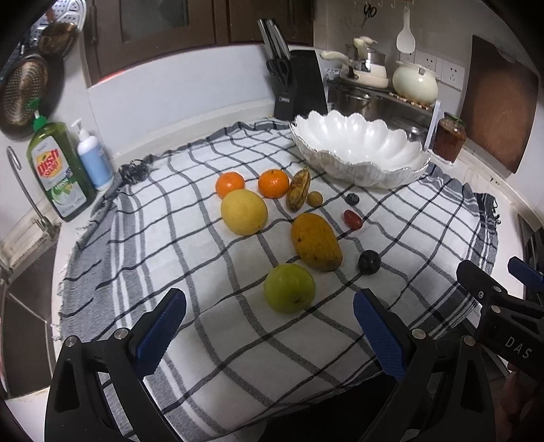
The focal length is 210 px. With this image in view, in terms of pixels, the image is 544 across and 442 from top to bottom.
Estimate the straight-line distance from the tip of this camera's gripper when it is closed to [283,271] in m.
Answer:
0.058

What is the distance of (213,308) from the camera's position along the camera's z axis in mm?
201

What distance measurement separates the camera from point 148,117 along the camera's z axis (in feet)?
1.338

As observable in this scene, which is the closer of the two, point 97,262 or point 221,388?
point 221,388

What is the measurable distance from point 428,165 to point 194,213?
21.02 inches

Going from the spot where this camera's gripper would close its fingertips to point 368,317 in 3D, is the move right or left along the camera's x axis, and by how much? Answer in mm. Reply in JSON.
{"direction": "right", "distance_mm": 47}

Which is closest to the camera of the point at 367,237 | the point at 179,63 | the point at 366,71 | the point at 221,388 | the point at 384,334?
the point at 384,334

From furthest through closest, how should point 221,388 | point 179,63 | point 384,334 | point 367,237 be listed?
point 179,63, point 367,237, point 221,388, point 384,334

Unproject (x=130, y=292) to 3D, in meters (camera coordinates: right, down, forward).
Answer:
(-0.174, 0.077, 0.213)

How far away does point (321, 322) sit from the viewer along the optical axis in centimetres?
19.1

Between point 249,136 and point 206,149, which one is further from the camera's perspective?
point 249,136

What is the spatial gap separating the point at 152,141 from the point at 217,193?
31.0 centimetres

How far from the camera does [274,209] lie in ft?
0.988

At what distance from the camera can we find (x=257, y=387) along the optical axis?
0.488 feet

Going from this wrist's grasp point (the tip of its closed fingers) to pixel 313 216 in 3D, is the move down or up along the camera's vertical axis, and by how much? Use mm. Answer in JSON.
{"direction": "up", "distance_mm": 52}

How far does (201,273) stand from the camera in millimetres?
233

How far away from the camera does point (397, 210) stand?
29.5 centimetres

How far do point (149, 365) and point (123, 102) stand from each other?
547mm

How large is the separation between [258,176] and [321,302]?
244 mm

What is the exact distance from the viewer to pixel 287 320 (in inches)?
7.64

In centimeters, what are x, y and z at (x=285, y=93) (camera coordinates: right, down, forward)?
(4.7, -39.7, 51.1)

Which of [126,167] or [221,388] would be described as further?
[126,167]

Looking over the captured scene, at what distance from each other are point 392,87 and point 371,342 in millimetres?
794

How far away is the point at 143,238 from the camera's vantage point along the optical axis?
0.273 metres

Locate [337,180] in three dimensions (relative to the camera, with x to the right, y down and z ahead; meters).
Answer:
(0.120, -0.089, 0.349)

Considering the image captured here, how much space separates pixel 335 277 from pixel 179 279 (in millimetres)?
180

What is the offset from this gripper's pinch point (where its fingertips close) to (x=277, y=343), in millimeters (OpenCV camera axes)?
(8, 72, 48)
